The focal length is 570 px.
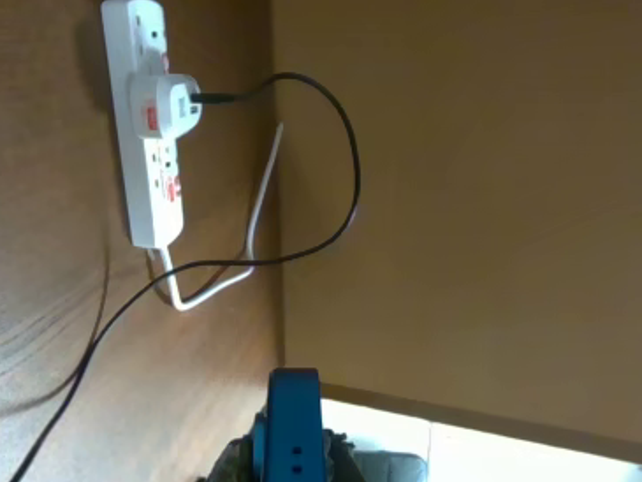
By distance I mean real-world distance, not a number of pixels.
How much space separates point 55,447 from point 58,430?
0.043ft

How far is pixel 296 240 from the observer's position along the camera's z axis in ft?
3.032

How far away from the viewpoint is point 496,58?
748 mm

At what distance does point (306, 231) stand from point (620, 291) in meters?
0.454

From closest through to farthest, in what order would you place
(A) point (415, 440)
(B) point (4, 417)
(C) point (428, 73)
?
1. (B) point (4, 417)
2. (C) point (428, 73)
3. (A) point (415, 440)

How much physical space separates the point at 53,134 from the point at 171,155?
0.421 ft

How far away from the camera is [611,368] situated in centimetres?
83.5

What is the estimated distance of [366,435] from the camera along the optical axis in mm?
2814

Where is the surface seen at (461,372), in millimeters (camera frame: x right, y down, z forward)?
(223, 209, 912)

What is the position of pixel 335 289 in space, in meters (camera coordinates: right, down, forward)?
(0.021, 0.080, 0.932)

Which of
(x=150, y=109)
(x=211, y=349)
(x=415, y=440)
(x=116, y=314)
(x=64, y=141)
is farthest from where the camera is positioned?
(x=415, y=440)

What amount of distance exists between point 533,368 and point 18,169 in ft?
2.507

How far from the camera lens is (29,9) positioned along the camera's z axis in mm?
370

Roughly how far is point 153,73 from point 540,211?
0.549 m

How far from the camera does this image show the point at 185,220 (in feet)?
1.982

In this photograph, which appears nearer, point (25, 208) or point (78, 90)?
point (25, 208)

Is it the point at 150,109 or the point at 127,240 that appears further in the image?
the point at 127,240

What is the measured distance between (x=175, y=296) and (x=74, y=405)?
151mm

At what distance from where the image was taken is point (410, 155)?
0.821 metres

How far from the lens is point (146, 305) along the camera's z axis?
540 mm

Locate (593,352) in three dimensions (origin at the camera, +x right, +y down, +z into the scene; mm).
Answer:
(392, 162, 834)

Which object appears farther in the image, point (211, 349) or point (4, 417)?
point (211, 349)

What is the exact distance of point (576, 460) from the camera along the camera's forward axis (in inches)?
105.14
